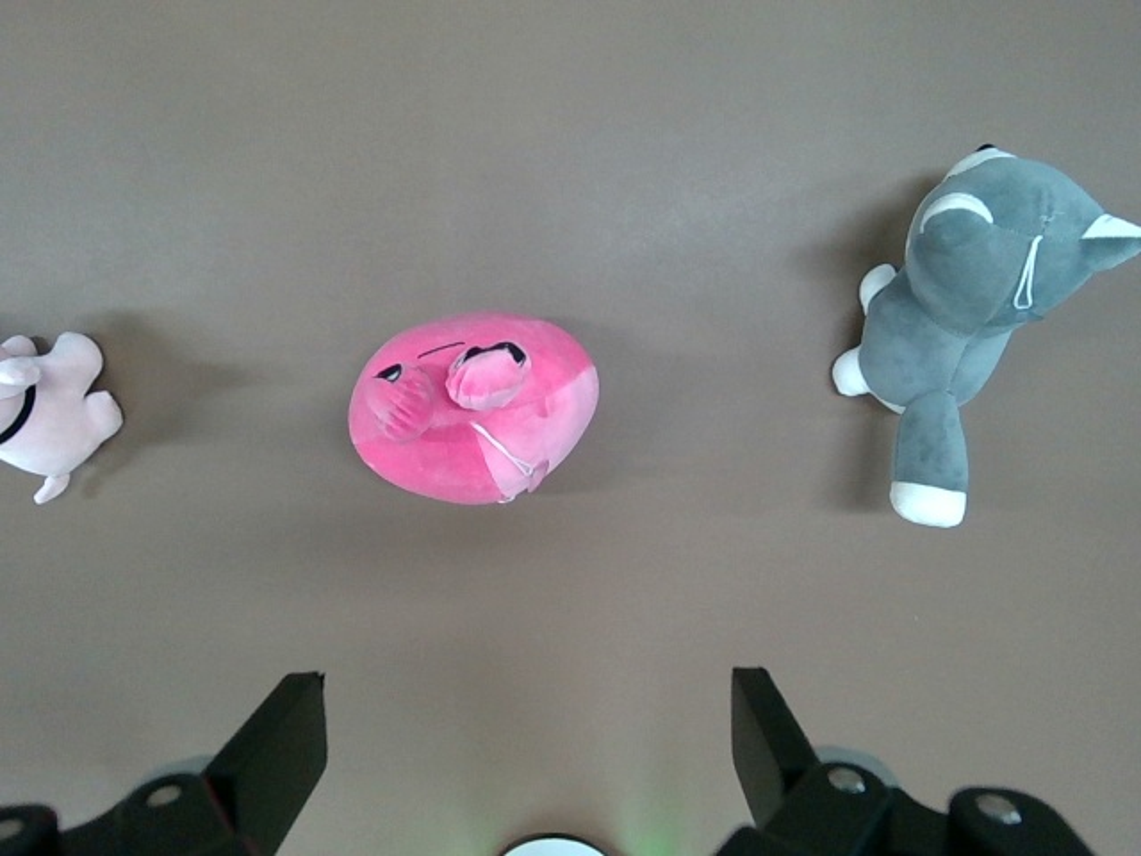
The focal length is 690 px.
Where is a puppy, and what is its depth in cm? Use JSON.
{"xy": [52, 412], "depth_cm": 55.7}
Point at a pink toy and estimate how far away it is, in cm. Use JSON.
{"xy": [475, 409], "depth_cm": 42.6}
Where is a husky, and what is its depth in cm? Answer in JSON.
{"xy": [961, 305], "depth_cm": 46.6}
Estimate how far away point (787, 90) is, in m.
0.56
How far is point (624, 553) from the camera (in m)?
0.63
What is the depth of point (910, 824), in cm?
10.0
